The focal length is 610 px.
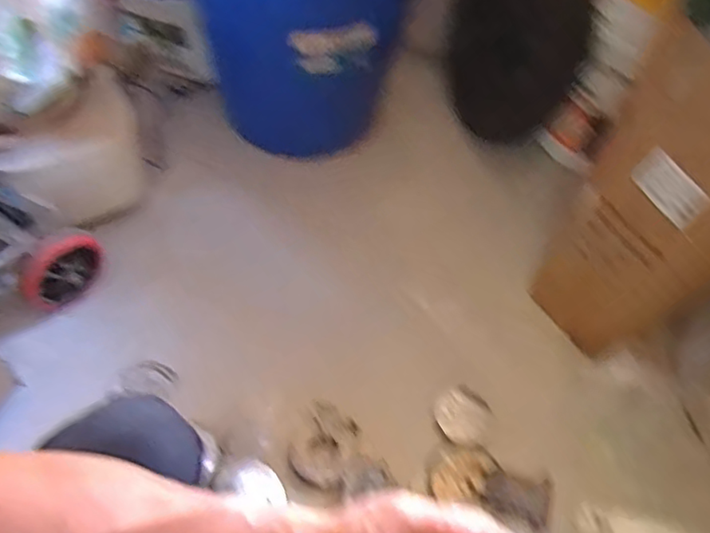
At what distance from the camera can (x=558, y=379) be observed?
1011mm

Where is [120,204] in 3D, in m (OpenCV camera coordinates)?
(-0.412, -0.109, 1.074)

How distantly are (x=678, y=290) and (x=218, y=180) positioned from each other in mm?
900

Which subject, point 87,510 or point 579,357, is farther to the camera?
point 579,357

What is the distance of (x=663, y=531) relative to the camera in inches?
33.99

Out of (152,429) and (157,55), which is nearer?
(152,429)

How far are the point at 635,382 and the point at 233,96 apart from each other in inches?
36.37

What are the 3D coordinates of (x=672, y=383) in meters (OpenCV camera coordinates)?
(0.482, 0.177, 0.925)

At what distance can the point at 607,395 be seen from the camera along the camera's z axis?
3.167 ft

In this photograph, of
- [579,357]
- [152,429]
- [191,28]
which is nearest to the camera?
[152,429]

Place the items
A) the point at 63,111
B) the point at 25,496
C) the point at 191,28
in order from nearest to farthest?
the point at 25,496
the point at 63,111
the point at 191,28

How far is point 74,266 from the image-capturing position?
0.943 metres

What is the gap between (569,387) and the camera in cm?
99.7

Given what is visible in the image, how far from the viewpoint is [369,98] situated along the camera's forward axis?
1.271m

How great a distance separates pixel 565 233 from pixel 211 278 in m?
0.719

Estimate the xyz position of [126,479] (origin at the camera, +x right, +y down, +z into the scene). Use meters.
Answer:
(-0.159, 0.148, 0.424)

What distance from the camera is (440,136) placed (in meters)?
1.357

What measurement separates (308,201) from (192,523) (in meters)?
1.027

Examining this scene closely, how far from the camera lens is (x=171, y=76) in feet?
4.283

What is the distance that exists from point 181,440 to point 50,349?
61.5 cm

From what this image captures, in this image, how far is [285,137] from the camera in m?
1.316

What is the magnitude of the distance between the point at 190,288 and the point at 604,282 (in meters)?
0.790

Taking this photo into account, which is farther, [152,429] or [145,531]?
[152,429]
